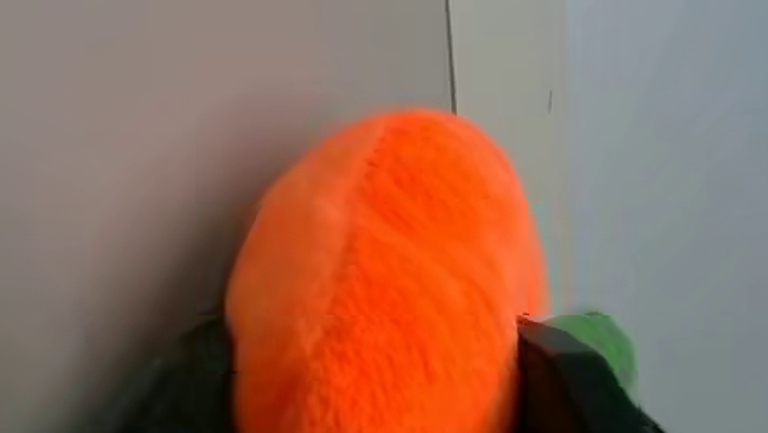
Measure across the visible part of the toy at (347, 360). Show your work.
Real size: about 3.3 cm
Opposite edges: (232, 368), (515, 349)
Size in pixels = sqrt((515 - 232)^2 + (368 - 349)^2) = 284 px
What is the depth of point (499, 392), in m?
0.077
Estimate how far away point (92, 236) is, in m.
0.085
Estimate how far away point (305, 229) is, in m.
0.083
